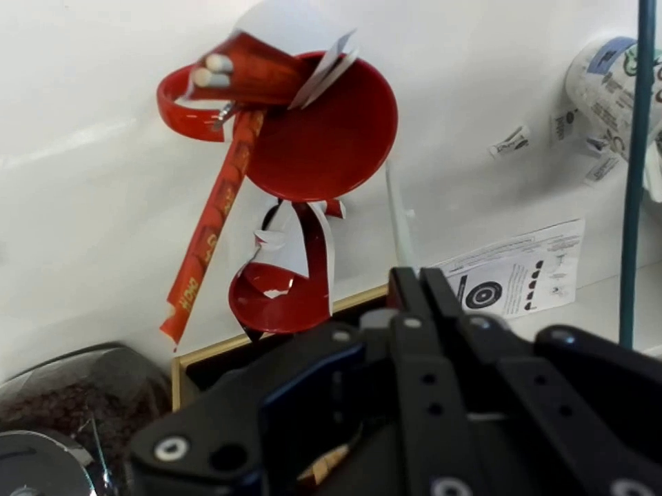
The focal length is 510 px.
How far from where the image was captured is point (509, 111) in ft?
1.400

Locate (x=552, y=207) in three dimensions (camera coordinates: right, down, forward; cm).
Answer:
(22.5, -4.1, 51.9)

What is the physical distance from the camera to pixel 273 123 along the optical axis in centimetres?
31.6

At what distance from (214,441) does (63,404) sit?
39.8cm

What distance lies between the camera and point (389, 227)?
1.577 feet

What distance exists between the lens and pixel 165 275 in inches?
17.79

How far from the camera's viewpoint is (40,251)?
1.325 feet

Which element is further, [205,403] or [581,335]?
[581,335]

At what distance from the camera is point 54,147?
34.9cm

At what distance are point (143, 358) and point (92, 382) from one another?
0.081 metres

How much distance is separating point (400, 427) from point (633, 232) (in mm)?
309

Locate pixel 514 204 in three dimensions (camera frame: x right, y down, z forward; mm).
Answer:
(180, -42, 502)

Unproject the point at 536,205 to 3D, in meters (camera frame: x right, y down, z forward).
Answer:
(0.206, -0.043, 0.512)

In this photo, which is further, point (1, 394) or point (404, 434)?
point (1, 394)

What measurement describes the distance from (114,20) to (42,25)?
0.135 feet

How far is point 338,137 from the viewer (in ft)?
1.020

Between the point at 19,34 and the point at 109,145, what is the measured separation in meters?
0.084

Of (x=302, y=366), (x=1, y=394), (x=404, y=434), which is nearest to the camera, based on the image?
(x=404, y=434)

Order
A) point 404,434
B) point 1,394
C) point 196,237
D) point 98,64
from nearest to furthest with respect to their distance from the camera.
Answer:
1. point 404,434
2. point 196,237
3. point 98,64
4. point 1,394

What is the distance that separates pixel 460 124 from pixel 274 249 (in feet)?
0.664

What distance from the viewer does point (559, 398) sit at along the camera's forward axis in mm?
92

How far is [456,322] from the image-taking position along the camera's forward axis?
0.427 feet
